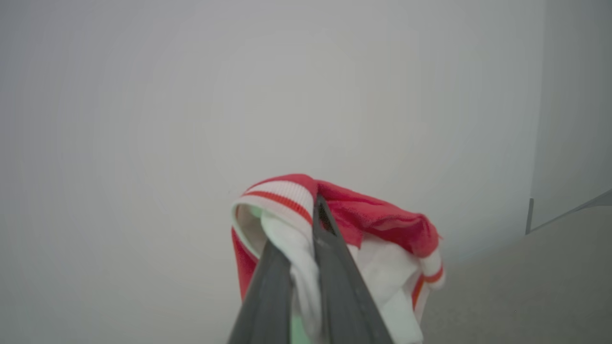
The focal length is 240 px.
farthest of the point at (181,27) and the point at (387,53): the point at (387,53)
deeper of the point at (476,150) and the point at (330,102): the point at (476,150)
the point at (345,55) → the point at (506,120) length: 14.9 in
line length the point at (476,150) to the point at (330,102): 13.4 in
direct distance the point at (459,318)–the point at (387,53): 19.9 in
camera depth of the point at (459,318): 16.8 in
the point at (506,120) or the point at (345,55) in front: the point at (345,55)
